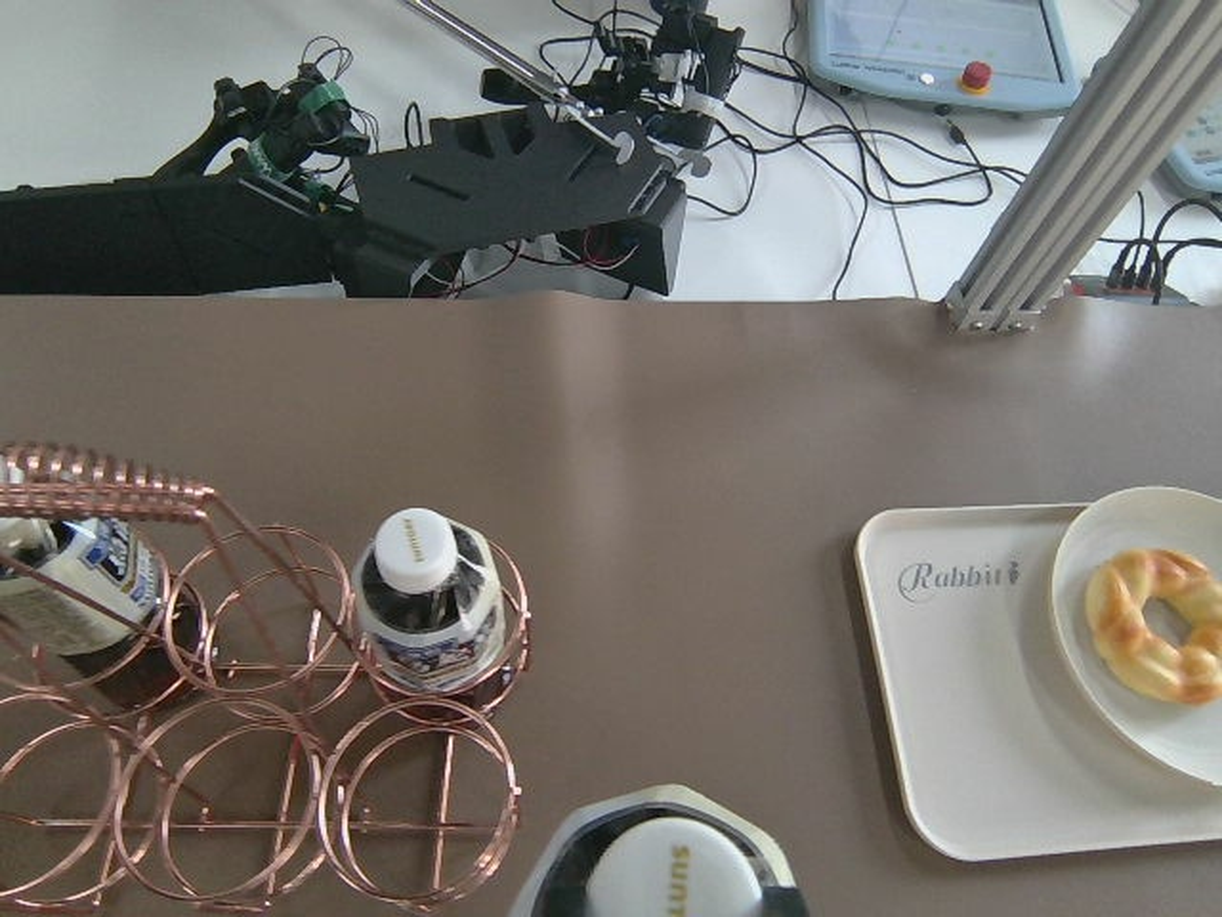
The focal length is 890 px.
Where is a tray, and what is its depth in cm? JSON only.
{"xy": [974, 705], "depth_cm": 55.1}
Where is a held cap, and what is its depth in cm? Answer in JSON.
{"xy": [659, 879], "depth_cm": 15.3}
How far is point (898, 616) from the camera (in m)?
0.575
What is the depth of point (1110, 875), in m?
0.511
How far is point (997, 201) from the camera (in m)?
0.922
